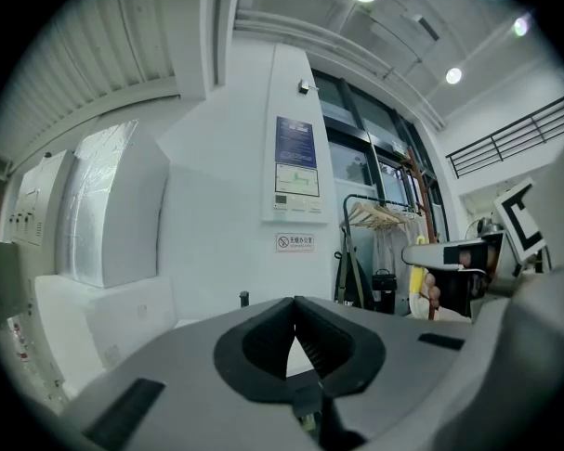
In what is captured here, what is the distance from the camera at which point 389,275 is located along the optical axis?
0.844 m

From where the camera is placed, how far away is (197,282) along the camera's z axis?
669 millimetres

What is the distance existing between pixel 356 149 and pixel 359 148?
0.149ft

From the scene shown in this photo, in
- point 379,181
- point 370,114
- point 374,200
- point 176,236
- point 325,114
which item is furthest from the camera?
point 370,114

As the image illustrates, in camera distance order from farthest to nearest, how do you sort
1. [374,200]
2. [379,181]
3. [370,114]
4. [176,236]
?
[370,114] > [379,181] > [374,200] > [176,236]

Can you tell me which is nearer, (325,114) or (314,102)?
(314,102)

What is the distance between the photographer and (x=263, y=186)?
82.5cm

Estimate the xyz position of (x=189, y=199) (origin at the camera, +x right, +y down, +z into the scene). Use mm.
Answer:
(-542, -148, 736)

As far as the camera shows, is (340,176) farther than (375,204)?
Yes

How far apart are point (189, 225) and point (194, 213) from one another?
0.230 feet

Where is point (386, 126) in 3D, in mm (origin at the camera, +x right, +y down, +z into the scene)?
(2199, -2122, 2149)

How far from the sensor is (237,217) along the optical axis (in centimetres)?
79.3

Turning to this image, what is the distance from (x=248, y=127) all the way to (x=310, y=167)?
56.2 centimetres

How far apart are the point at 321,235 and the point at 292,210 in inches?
10.31

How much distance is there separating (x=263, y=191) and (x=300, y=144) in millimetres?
494

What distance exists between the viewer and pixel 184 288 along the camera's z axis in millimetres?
642

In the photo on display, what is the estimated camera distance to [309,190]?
0.894 m

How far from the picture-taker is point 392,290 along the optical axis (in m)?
0.799

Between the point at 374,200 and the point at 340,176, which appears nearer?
the point at 374,200

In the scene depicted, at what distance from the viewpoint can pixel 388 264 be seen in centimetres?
104.6

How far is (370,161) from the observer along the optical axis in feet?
5.404

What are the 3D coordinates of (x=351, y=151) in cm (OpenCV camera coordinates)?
(95.7, -103.3, 168.1)

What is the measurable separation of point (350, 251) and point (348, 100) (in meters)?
2.855
